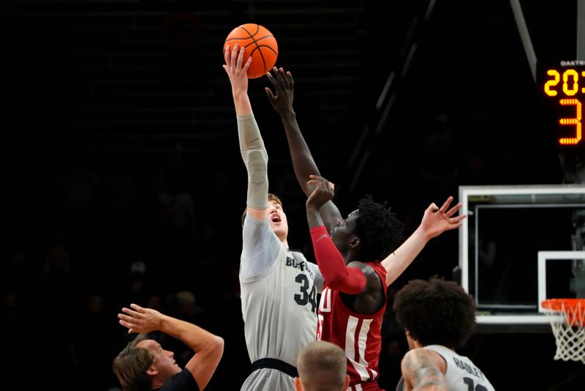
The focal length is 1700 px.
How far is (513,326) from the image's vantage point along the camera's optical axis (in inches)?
487

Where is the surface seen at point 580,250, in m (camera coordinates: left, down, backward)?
(-2.24, 0.43, -13.20)

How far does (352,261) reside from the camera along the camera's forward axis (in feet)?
30.2

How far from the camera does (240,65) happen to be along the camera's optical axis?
9.32 metres

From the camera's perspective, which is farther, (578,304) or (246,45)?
(578,304)

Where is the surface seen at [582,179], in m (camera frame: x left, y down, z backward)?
(-2.31, -0.13, -13.58)

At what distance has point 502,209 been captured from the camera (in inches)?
535

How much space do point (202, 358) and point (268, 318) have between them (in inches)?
26.1

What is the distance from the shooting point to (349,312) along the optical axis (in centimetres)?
898

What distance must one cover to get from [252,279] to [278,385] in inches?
23.4

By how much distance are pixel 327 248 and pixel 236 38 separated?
177cm

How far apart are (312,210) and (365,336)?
76cm

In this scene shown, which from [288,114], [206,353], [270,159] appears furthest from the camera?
[270,159]

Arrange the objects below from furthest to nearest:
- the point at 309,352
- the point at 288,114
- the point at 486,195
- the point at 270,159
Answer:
1. the point at 270,159
2. the point at 486,195
3. the point at 288,114
4. the point at 309,352

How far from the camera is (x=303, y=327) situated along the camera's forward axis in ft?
29.8

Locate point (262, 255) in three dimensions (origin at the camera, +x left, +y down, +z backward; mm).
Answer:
(158, 319, -9108)

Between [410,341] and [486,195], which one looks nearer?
[410,341]

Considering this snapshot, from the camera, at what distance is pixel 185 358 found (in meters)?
16.5

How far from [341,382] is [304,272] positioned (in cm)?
283

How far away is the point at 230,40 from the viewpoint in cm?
973

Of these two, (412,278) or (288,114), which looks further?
(412,278)

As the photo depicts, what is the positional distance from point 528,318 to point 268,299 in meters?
3.98

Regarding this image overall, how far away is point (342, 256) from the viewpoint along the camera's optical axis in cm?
913
